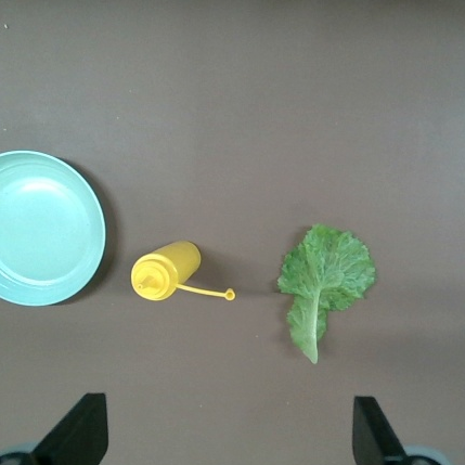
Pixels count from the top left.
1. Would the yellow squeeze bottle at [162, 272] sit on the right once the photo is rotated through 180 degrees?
Yes.
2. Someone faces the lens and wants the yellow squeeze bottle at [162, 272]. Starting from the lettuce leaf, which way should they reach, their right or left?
Right.
